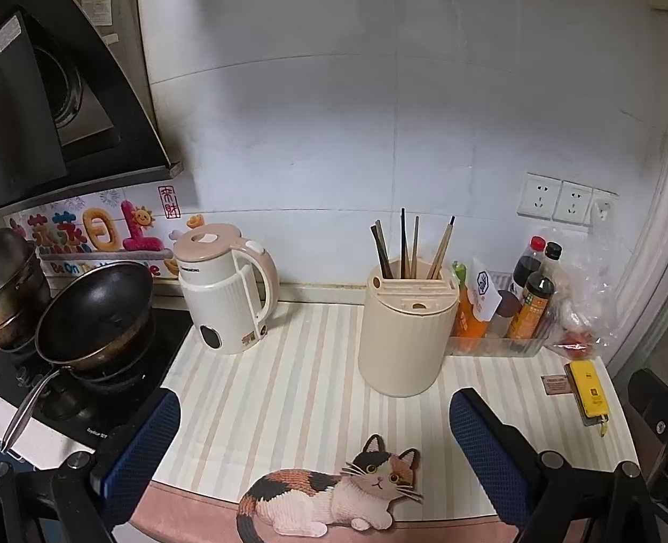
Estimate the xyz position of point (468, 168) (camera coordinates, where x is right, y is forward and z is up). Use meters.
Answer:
(0.251, 0.551, 0.194)

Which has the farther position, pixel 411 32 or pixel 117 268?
pixel 117 268

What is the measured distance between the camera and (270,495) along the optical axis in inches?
15.97

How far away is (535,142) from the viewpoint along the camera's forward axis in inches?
19.49

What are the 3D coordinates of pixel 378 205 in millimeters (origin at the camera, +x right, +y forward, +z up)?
(87, 618, 127)

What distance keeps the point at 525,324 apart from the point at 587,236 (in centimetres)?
27.1

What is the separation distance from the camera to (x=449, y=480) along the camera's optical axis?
42.0 cm

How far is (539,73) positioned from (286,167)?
0.511m

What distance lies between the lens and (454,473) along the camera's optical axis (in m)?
0.429

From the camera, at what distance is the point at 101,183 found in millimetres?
525

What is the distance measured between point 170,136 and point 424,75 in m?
0.484

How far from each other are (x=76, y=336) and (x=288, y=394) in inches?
20.35

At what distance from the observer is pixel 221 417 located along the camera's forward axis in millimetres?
521

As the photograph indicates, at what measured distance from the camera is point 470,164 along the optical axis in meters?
0.545

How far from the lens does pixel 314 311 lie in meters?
0.743

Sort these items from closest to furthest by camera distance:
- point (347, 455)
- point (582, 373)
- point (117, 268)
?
point (347, 455) → point (582, 373) → point (117, 268)

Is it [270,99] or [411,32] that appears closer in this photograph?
[411,32]

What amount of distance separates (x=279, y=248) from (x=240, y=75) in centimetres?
36.8

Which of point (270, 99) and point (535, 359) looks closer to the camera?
point (270, 99)

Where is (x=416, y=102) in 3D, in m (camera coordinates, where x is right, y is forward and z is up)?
(0.143, 0.491, 0.288)

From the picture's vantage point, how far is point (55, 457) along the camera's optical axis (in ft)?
1.268

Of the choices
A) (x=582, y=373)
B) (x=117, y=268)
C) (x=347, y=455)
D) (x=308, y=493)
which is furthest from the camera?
(x=117, y=268)

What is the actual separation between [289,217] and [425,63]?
0.396m
